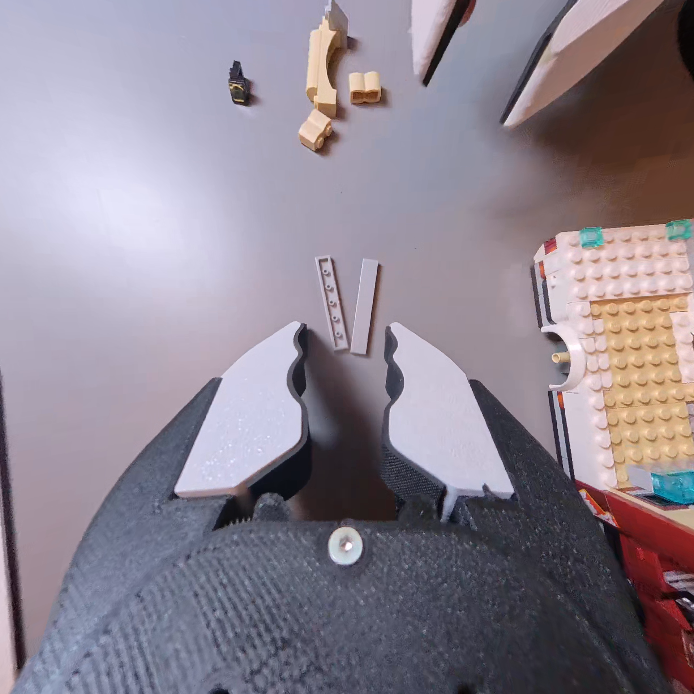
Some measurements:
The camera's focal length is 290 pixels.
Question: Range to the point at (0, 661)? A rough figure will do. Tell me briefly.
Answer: The point at (0, 661) sits 5 inches from the camera.

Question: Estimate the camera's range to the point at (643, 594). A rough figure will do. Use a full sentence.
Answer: The point at (643, 594) lies at roughly 5 inches from the camera.

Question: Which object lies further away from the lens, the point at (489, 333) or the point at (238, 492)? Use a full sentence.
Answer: Of the pair the point at (489, 333) and the point at (238, 492), the one farther out is the point at (489, 333).

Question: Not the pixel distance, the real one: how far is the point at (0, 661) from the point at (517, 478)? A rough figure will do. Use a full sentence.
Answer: The distance from the point at (0, 661) to the point at (517, 478) is 9 inches.

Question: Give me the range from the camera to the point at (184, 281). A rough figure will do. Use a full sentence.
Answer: Along the camera's viewing axis, the point at (184, 281) is 6 inches out.

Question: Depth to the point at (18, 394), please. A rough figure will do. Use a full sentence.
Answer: From the look of it, the point at (18, 394) is 5 inches from the camera.

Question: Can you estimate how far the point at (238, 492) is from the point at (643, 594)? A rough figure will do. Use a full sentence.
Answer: Going straight from the point at (643, 594) to the point at (238, 492) covers 6 inches.

